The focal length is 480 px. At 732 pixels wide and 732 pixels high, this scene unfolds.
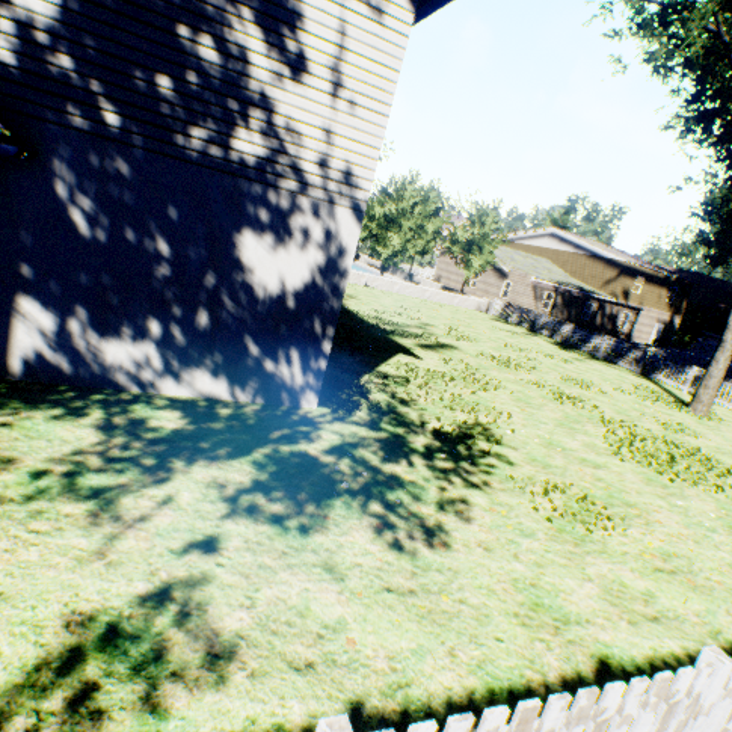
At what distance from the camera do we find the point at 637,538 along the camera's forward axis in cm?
719

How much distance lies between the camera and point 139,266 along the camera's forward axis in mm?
6885

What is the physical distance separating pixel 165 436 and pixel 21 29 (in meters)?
5.23

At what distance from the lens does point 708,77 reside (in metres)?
18.3

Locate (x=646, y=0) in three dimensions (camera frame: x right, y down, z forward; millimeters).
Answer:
(10922, -14245, 18173)

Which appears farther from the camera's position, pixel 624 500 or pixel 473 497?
pixel 624 500

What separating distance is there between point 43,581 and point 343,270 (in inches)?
227

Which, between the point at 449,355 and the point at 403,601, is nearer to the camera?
the point at 403,601

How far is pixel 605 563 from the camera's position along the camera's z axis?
247 inches

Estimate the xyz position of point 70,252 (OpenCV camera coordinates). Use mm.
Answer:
(-4060, -1561, 6512)

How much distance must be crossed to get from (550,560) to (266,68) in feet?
24.7

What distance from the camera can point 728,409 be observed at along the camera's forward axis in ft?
69.1

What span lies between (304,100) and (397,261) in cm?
5908

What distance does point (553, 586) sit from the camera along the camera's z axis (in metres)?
5.52

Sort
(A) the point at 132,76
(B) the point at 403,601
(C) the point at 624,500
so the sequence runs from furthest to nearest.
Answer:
(C) the point at 624,500, (A) the point at 132,76, (B) the point at 403,601

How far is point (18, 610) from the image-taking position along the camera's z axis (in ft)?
11.6

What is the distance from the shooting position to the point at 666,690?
110 inches

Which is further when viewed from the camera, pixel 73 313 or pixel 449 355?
pixel 449 355

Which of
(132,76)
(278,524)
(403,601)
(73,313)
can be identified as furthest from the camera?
(73,313)

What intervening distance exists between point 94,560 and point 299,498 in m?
2.27

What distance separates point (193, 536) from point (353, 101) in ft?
20.9

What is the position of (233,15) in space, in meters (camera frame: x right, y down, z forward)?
(-1.79, -4.72, 6.25)

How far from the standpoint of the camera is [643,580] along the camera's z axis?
614cm
